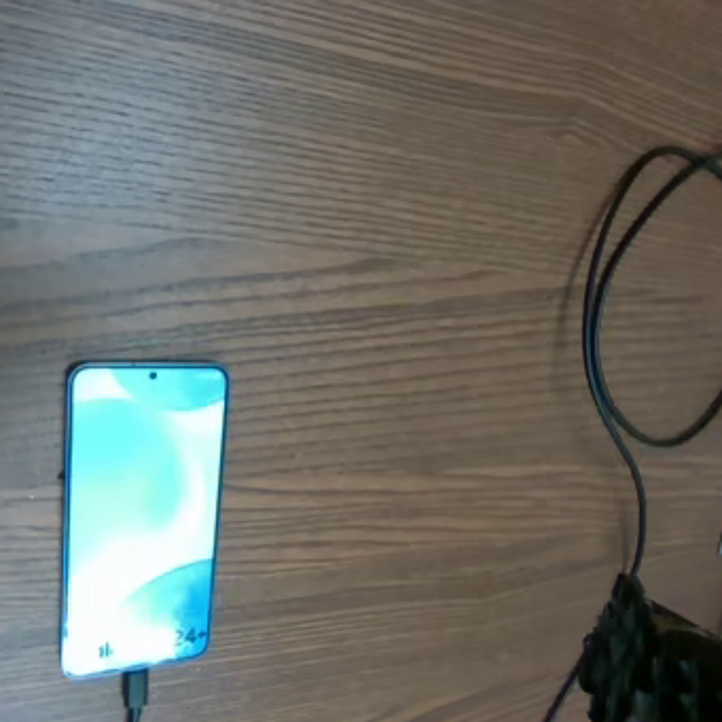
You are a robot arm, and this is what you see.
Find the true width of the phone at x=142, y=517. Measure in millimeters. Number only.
74
